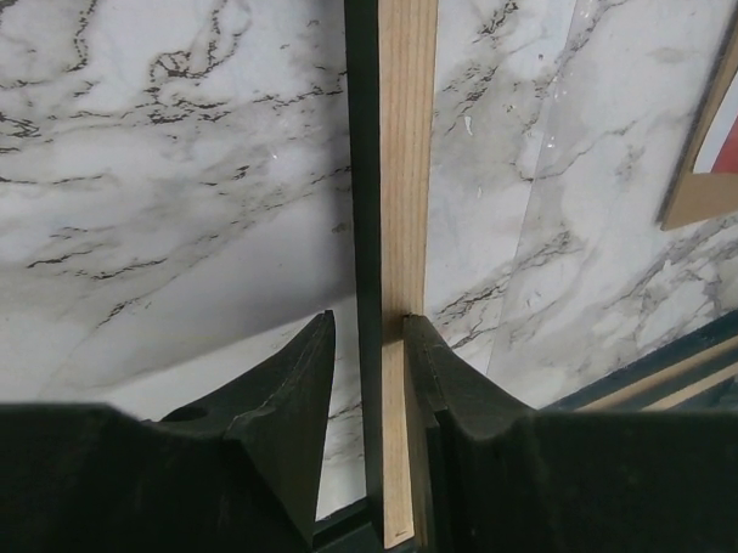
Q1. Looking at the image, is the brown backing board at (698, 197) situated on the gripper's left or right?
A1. Right

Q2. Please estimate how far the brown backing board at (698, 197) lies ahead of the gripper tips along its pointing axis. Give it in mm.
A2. 86 mm

